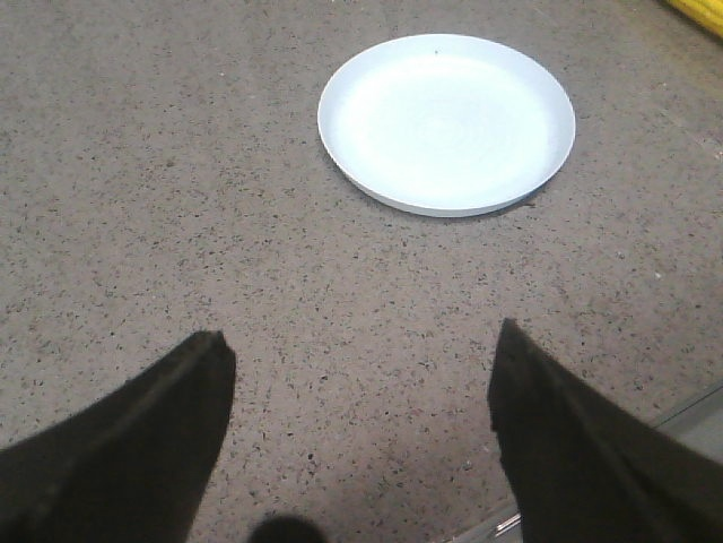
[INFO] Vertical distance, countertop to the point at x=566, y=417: 8.2 inches.
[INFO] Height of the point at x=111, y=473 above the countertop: 8.5 inches.
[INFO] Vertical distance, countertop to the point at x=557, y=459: 8.0 inches.
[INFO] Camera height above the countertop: 11.6 inches.
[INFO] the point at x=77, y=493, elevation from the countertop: 8.8 inches.
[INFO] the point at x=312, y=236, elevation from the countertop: 0.0 inches.
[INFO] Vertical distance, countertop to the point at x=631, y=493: 8.6 inches.
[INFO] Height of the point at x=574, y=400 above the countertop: 8.2 inches.
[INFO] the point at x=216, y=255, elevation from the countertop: 0.0 inches.
